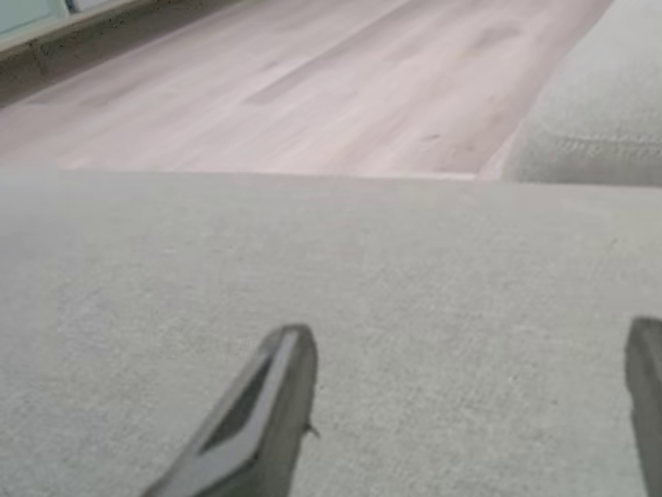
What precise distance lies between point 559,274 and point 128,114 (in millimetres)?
1845

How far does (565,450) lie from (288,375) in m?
0.113

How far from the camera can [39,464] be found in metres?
0.237

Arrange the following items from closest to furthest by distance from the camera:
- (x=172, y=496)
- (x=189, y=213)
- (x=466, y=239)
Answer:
1. (x=172, y=496)
2. (x=466, y=239)
3. (x=189, y=213)

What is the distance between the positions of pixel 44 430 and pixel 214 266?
0.322ft

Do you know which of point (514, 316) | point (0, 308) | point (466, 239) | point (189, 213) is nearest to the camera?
point (514, 316)

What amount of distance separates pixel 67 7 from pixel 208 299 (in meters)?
2.291

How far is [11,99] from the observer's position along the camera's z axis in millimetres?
2349

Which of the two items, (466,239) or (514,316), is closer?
(514,316)

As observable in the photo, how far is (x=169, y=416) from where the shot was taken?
0.787ft

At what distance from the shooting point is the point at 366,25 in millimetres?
2313

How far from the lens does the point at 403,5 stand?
244.1cm

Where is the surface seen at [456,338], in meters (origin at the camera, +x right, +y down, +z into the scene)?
(0.039, 0.028, 0.238)

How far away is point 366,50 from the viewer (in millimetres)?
2061

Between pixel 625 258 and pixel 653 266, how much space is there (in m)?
0.013

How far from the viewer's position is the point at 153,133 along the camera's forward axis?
5.942 feet

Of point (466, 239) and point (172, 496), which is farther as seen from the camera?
point (466, 239)

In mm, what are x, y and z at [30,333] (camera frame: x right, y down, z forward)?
(-112, 33, 312)

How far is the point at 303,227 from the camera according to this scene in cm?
35.0

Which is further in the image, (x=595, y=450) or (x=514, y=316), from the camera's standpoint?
(x=514, y=316)

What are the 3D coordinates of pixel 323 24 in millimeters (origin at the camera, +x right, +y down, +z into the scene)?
(-15, -682, 2416)

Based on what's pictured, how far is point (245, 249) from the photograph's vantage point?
34.0cm

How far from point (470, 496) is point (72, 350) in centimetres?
16.7
